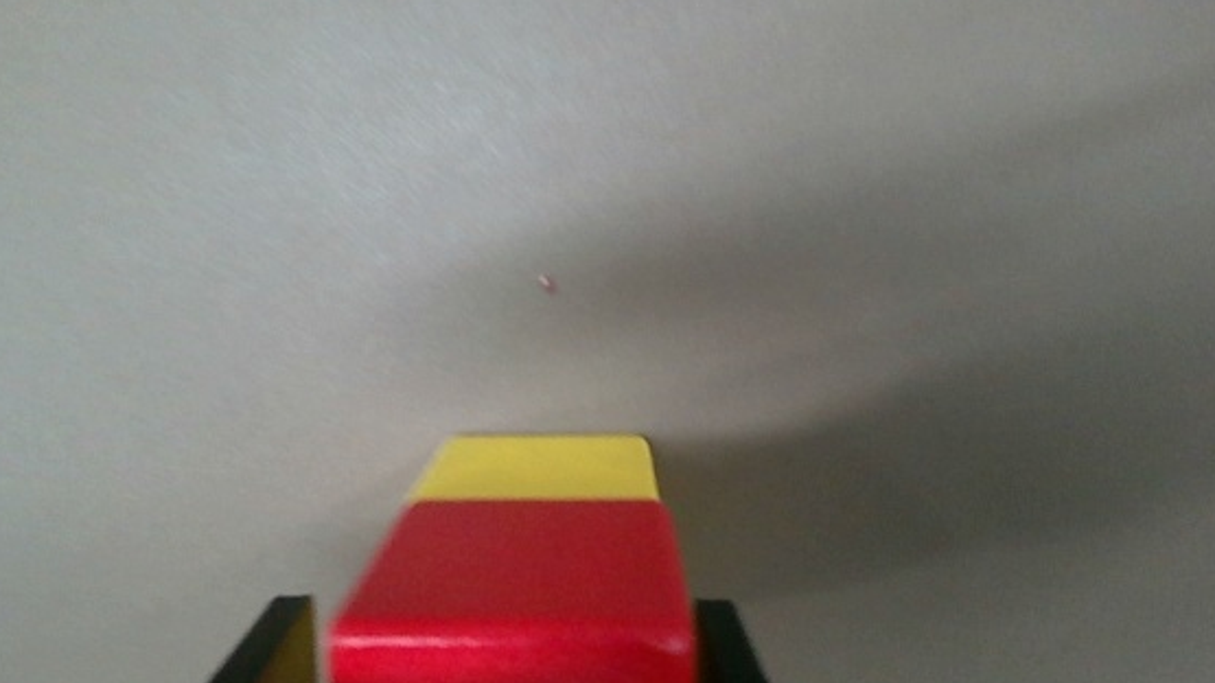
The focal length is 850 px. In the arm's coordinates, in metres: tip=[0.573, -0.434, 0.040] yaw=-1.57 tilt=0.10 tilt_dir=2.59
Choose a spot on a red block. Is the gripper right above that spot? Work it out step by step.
Red block: at (517, 657)
Spot straight below the gripper: (503, 634)
Error right in the picture ≈ 0.007 m
Error up in the picture ≈ 0.020 m (measured in the arm's xy plane; from this camera angle, the point appears below the landing spot)
Picture right, in the arm's axes = (cos(yaw), sin(yaw)) = (cos(-1.57), sin(-1.57)) = (0.001, -1.000)
Picture up, in the arm's axes = (-sin(yaw), cos(yaw)) = (1.000, 0.001)
Move = error right × picture right + error up × picture up = 0.007 × (0.001, -1.000) + 0.020 × (1.000, 0.001) = (0.020, -0.007) m
Target = tip + move = (0.573, -0.434) + (0.020, -0.007) = (0.593, -0.441) m
Distance to move = √(0.020² + (-0.007)²) = 0.021 m
Lined up (within 0.02 m)? 0.021 ≥ 0.02, so no
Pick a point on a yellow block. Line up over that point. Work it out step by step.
Yellow block: at (533, 471)
Spot straight below the gripper: (503, 634)
Error right in the picture ≈ 0.004 m
Error up in the picture ≈ 0.023 m
Picture right, in the arm's axes = (cos(yaw), sin(yaw)) = (cos(-1.57), sin(-1.57)) = (0.001, -1.000)
Picture up, in the arm's axes = (-sin(yaw), cos(yaw)) = (1.000, 0.001)
Move = error right × picture right + error up × picture up = 0.004 × (0.001, -1.000) + 0.023 × (1.000, 0.001) = (0.023, -0.004) m
Target = tip + move = (0.573, -0.434) + (0.023, -0.004) = (0.596, -0.438) m
Distance to move = √(0.023² + (-0.004)²) = 0.023 m
Lined up before moving (within 0.02 m)? 0.023 ≥ 0.02, so no
